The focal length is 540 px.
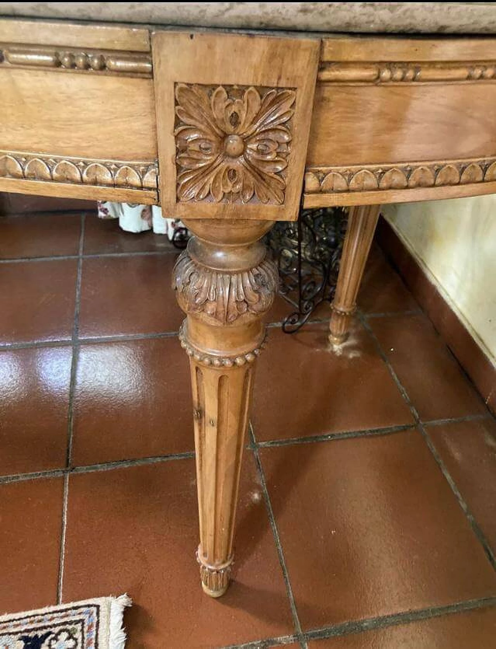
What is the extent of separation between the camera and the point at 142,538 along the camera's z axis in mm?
865

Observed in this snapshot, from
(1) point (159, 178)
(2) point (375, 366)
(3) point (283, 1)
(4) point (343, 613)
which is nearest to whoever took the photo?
(3) point (283, 1)

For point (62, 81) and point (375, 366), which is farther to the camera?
point (375, 366)

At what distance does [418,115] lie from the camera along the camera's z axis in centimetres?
37

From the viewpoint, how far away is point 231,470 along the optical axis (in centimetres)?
63

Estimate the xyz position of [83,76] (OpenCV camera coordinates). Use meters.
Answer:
(-0.10, -0.16, 0.34)

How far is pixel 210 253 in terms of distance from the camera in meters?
0.46

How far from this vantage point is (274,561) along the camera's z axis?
0.85 m

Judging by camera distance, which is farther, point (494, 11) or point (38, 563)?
point (38, 563)

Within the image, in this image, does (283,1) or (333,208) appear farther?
(333,208)

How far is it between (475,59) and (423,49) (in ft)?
0.13

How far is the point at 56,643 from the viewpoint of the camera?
73 centimetres

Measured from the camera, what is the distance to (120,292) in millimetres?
1367

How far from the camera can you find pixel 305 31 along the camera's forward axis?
0.33 meters

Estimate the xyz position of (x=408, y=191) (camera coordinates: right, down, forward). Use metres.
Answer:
(0.12, -0.10, 0.42)

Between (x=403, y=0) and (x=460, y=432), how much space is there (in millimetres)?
911

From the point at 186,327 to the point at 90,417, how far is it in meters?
0.59

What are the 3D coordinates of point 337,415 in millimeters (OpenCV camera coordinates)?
(180, 184, 1086)

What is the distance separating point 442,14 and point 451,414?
914 millimetres

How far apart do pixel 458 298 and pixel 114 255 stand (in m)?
0.90

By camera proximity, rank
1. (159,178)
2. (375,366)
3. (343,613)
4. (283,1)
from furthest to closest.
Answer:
(375,366)
(343,613)
(159,178)
(283,1)

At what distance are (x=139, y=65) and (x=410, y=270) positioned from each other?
1.20 m

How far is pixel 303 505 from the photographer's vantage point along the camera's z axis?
3.04 feet
